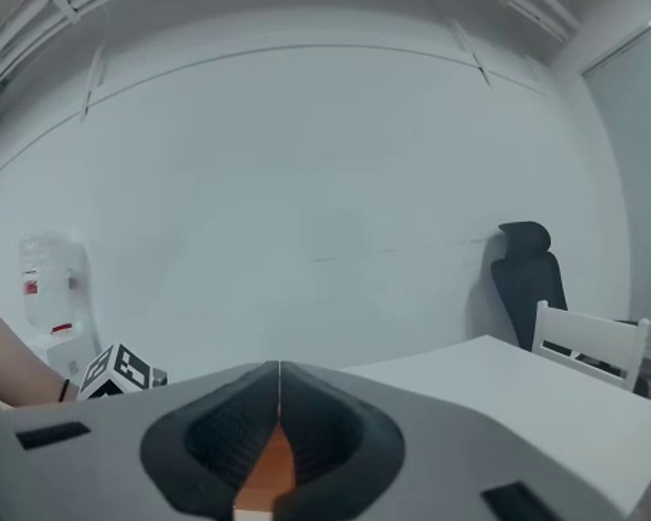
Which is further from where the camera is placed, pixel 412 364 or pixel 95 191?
pixel 95 191

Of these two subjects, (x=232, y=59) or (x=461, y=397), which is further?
(x=232, y=59)

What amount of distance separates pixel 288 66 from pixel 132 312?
1.366 m

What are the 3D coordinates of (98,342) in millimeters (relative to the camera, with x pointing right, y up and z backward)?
(-1081, -425, -667)

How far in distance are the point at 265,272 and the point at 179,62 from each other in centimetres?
122.6

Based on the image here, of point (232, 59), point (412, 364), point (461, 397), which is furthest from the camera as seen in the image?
point (232, 59)

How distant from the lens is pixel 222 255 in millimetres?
767

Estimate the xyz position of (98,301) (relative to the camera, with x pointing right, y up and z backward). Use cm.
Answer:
(-105.4, -20.9, -67.3)

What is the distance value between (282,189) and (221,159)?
0.294m

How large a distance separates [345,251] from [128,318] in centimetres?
99.5

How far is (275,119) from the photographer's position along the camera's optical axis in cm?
80.0

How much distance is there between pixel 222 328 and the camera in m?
0.767

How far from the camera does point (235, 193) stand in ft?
2.541

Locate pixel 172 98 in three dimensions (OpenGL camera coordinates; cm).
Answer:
(-71.1, 79.8, -72.3)

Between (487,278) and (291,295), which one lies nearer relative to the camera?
(291,295)

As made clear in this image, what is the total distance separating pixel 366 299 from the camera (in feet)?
2.795

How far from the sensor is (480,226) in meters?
0.944

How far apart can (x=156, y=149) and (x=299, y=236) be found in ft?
2.534

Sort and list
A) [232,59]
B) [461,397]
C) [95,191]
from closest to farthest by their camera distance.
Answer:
[461,397], [95,191], [232,59]

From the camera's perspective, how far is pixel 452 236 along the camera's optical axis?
3.009ft

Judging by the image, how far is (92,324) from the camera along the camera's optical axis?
66.3 cm

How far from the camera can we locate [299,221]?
2.666ft

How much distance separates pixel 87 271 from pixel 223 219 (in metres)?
0.772
